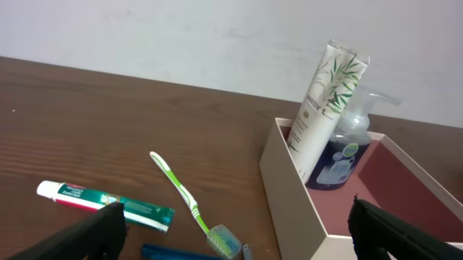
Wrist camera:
Would the bottle at (x=343, y=65) have to move leftward in the image to sit directly above or below the toothpaste tube?
yes
If the camera rolled a half turn around its lens axis, which side of the image would the toothpaste tube be on, left or right?
right
Would the bottle at (x=343, y=65) have a bigger row number than the toothpaste tube in an image array where row 0 is the top?
no
